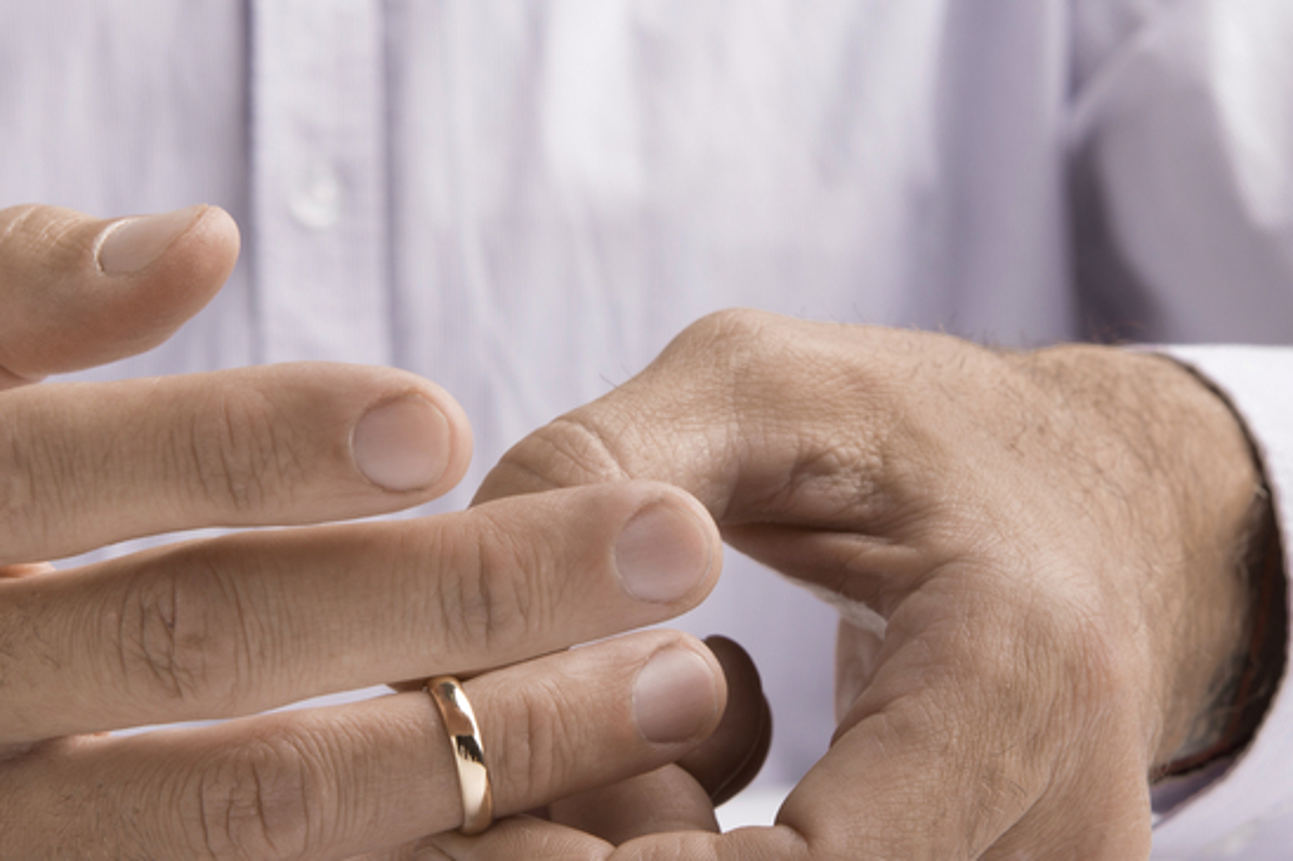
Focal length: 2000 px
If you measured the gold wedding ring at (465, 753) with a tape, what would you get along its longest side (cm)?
2.2 cm.
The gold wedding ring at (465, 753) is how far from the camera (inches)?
11.1 in.
